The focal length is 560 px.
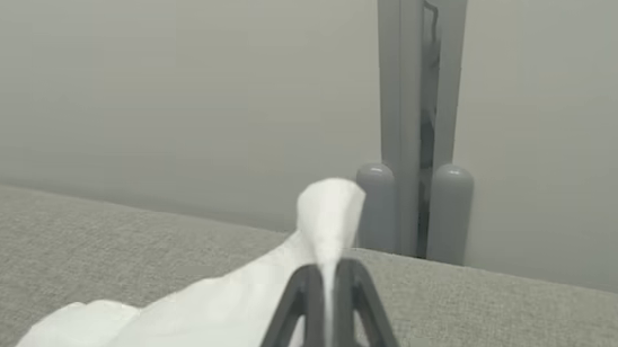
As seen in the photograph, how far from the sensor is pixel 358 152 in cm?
53.3

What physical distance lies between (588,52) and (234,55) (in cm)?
30.2

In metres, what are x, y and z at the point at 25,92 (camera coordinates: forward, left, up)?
(0.681, 0.339, 0.096)

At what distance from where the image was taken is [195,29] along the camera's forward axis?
53.8 cm

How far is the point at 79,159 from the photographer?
0.703 meters

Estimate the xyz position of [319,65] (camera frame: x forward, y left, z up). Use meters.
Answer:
(0.503, -0.009, 0.095)

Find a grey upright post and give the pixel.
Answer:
(422, 5)

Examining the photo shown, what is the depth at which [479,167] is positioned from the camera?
0.496 metres

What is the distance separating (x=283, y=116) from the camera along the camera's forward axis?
0.545 m

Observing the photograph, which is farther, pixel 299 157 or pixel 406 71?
pixel 299 157

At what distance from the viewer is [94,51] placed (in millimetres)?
604

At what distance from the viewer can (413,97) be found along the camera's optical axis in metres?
0.482

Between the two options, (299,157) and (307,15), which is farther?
(299,157)

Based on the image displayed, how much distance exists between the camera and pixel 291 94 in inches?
20.87

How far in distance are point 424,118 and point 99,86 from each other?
0.362m

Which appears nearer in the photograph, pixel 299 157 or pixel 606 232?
pixel 606 232

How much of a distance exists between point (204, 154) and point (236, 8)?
6.72 inches

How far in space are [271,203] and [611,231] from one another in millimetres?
333
